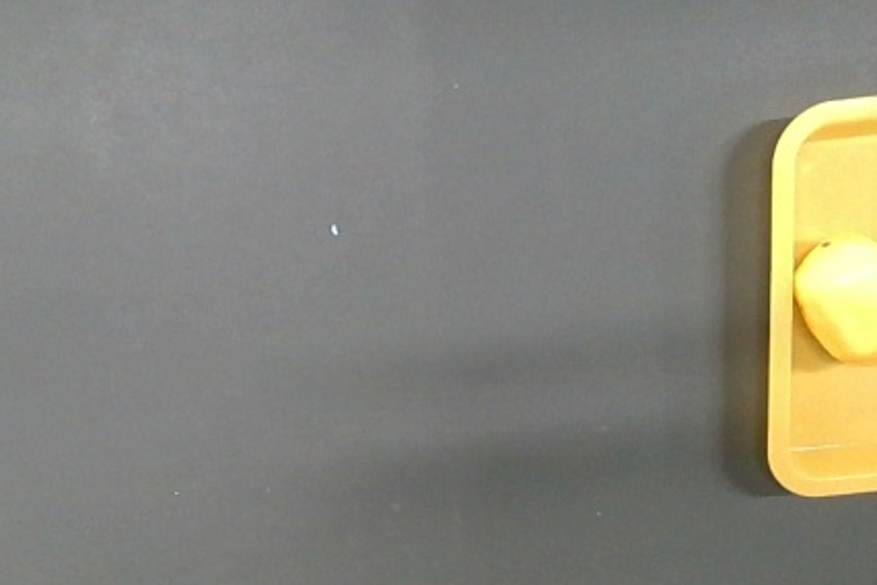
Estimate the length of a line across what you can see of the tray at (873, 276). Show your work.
Physical size ≈ 25.9 cm
Endpoints: (873, 97), (873, 489)
Apparent size = 489 − 97 = 392 px
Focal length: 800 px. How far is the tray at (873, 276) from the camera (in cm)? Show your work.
Depth = focal length × physical size / apparent size = 800 × 25.9 / 392 = 52.9 cm
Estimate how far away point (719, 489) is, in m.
0.578
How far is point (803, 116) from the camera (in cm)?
49.5
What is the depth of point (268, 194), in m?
0.534
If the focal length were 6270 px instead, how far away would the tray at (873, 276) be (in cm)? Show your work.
Depth = focal length × physical size / apparent size = 6270 × 25.9 / 392 = 414.3 cm
